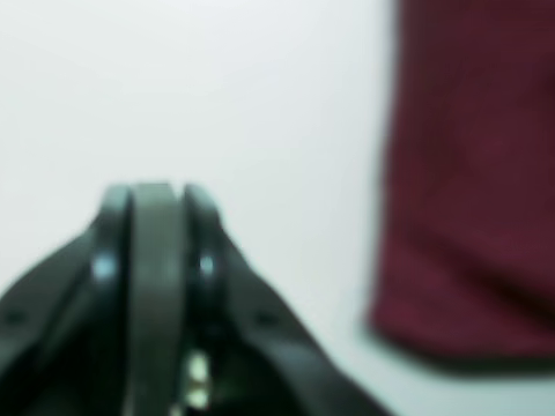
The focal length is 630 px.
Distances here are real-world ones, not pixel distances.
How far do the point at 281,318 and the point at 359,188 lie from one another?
8.1 centimetres

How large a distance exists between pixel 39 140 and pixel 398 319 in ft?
0.354

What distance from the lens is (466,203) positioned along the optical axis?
16.3 cm

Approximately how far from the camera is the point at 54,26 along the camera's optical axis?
0.168m

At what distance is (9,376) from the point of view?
0.070 meters

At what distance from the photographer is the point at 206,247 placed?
0.324ft

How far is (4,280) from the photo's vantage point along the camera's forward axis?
0.576 ft

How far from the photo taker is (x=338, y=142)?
164 millimetres

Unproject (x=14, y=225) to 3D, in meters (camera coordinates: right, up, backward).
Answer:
(-0.077, -0.005, -0.174)

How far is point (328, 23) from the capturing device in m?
0.162

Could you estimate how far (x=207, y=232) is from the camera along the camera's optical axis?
0.101 m

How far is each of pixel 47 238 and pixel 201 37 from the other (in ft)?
0.230

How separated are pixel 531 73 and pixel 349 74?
40mm

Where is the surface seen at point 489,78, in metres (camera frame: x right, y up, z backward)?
(0.047, 0.029, -0.162)

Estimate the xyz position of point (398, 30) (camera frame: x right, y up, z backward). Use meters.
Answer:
(0.027, 0.041, -0.161)

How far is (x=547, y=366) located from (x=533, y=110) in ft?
0.215

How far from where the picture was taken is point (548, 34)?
0.161 m

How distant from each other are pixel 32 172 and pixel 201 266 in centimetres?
9.7
